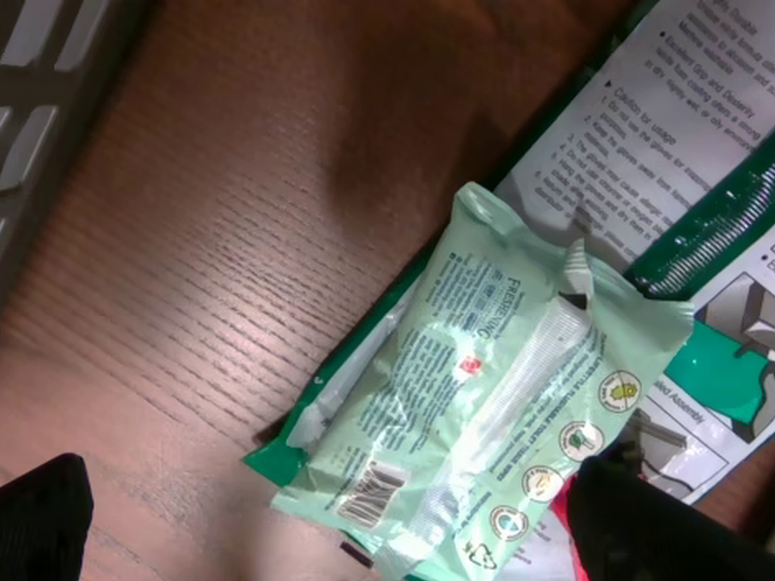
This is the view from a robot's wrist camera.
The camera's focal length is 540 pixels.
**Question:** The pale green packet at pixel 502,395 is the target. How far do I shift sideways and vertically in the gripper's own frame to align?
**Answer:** right 2.2 inches, down 1.1 inches

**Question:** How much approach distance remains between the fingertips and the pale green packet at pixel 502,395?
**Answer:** around 2.5 inches

